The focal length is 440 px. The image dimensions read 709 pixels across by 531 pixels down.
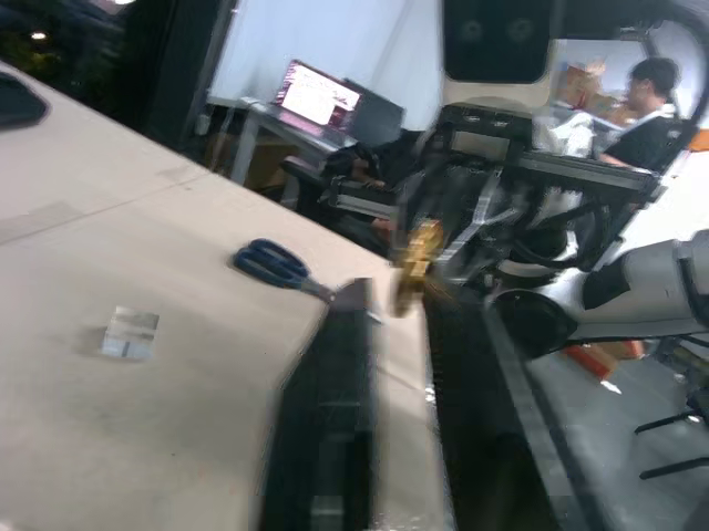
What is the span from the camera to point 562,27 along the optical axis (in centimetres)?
14.5

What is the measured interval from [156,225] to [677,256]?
0.45m

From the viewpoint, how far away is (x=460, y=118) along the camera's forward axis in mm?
154

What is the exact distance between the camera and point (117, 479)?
22.2 cm

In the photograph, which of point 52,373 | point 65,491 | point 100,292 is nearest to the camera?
point 65,491

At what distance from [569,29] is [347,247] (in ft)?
1.63

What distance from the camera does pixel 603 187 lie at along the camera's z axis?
0.15 m

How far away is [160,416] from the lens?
262 mm

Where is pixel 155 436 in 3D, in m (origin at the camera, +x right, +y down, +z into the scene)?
(-0.116, 0.100, 0.250)

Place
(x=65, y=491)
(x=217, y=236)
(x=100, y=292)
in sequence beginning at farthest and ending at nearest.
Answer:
(x=217, y=236)
(x=100, y=292)
(x=65, y=491)

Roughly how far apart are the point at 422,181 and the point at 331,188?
6.3 cm

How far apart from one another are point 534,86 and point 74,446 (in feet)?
0.90

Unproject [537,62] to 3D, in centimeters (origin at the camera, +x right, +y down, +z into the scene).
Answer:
(6.3, -7.1, 15.1)

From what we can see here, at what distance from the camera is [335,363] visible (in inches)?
2.69

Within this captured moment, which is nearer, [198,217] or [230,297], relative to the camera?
[230,297]

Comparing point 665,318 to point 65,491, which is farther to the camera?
point 665,318

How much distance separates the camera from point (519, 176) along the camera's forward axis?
0.497 ft

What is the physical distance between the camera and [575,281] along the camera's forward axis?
0.33m

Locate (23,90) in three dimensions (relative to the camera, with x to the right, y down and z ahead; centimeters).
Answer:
(-40.0, -21.1, 52.0)

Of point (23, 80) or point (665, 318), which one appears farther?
point (23, 80)

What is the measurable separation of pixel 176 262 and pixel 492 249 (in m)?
0.34

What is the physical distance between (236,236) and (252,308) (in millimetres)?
136

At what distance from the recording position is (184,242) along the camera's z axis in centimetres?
44.8
